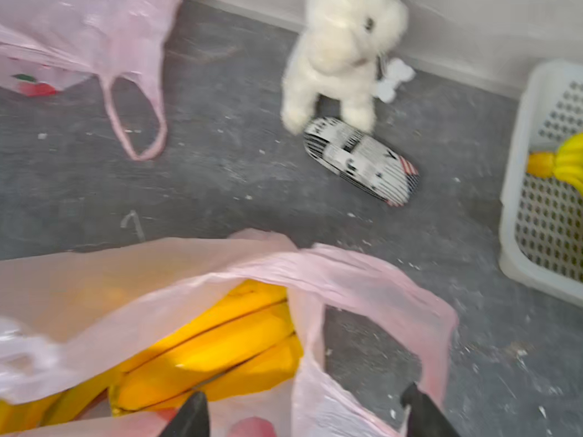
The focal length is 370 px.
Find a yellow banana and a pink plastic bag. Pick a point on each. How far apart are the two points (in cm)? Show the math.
Yellow banana: pixel (235, 341), depth ≈ 33.9 cm
Pink plastic bag: pixel (39, 27), depth ≈ 52.0 cm
Difference across the image ≈ 46.3 cm
Depth difference = 52.0 − 33.9 = 18.1 cm
Total distance = √(difference across the image² + depth difference²) = √(46.3² + 18.1²) = 49.7 cm
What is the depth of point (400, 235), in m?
0.465
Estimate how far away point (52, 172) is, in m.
0.519
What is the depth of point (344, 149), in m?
0.475
